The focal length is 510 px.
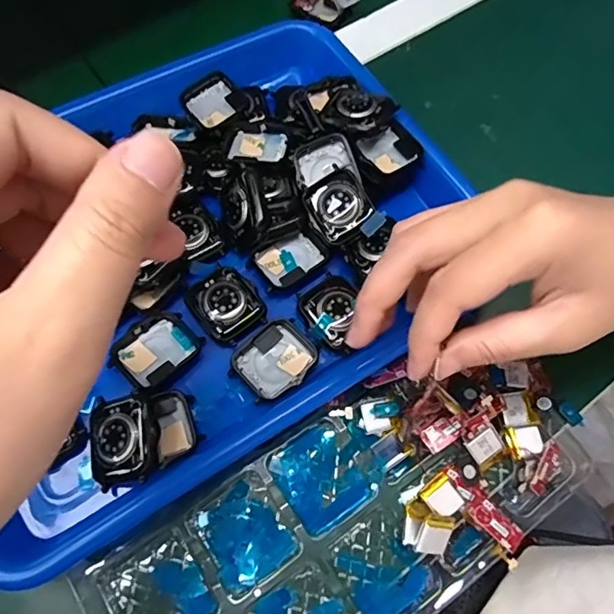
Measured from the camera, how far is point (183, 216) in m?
0.315

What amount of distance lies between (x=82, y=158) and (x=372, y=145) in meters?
0.244

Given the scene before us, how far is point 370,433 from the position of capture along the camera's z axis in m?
0.285

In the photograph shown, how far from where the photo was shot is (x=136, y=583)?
26.0 cm

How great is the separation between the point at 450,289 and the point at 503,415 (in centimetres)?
12.7

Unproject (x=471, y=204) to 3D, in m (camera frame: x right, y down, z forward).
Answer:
(0.064, -0.040, 0.199)

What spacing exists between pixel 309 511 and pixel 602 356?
7.61 inches

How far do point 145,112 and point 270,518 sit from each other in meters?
0.277

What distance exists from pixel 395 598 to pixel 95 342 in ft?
0.751

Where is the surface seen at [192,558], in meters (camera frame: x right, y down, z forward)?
(-0.060, 0.132, 0.264)

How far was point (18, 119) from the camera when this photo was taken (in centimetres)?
11.2

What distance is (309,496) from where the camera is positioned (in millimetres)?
275

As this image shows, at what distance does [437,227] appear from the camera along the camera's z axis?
0.204 metres

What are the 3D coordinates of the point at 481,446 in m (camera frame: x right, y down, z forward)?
(0.094, 0.076, 0.271)

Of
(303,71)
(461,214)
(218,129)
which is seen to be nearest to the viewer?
(461,214)

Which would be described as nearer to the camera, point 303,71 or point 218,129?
point 218,129

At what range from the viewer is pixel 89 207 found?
108mm

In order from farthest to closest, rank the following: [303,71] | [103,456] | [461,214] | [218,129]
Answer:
1. [303,71]
2. [218,129]
3. [103,456]
4. [461,214]

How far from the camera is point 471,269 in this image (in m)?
0.194

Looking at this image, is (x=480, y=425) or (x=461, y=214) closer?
(x=461, y=214)

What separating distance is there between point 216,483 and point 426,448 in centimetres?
11.6

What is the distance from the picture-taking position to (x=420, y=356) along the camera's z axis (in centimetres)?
20.8

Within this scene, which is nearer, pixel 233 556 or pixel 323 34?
pixel 233 556
